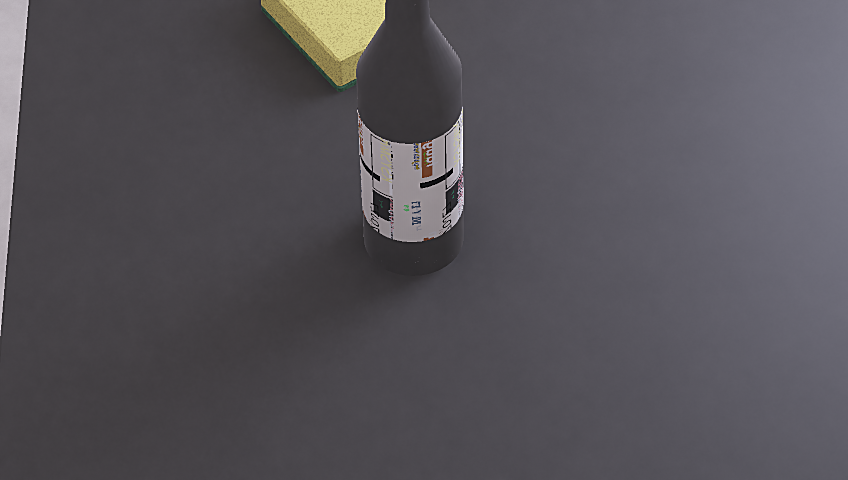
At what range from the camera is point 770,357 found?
93.59 inches

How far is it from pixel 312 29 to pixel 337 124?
7.9cm

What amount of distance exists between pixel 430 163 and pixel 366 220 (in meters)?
0.102

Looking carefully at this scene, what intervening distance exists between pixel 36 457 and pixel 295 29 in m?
0.438

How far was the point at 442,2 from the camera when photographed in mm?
2613

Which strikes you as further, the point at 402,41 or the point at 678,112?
the point at 678,112

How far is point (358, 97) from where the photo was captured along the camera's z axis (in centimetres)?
232.0

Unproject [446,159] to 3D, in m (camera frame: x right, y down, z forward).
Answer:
(0.016, -0.058, 2.345)

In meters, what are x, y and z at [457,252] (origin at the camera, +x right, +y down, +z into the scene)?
(0.025, 0.009, 2.442)

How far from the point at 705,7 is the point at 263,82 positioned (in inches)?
14.26

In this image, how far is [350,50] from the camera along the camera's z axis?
252.9 cm

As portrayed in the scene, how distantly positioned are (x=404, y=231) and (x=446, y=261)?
56mm

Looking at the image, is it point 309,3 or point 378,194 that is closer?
point 378,194

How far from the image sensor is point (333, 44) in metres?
2.533

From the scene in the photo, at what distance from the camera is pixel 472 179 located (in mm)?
2492

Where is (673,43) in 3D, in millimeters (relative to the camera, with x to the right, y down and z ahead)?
(199, -157, 2580)

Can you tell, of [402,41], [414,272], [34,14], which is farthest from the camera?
[34,14]

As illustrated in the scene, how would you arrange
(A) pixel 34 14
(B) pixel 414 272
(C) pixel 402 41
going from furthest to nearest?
(A) pixel 34 14 → (B) pixel 414 272 → (C) pixel 402 41

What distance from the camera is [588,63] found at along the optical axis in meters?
2.568

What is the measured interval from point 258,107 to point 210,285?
18.2cm

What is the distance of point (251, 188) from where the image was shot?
249.0 centimetres

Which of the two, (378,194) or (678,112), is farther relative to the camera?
(678,112)

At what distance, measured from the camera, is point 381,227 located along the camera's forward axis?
2.400 meters
